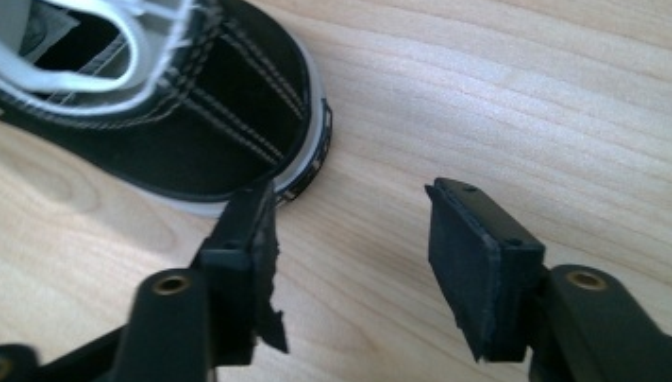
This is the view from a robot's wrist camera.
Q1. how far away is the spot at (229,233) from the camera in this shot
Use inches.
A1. Roughly 2.9in from the viewpoint.

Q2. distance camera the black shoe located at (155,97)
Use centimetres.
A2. Looks like 7.1cm.

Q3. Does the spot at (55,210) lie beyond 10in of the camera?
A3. no

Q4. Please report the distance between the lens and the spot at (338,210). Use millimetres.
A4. Roughly 146mm.

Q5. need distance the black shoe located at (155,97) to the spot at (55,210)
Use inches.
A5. 4.7in or so.

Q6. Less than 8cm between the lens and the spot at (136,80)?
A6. no

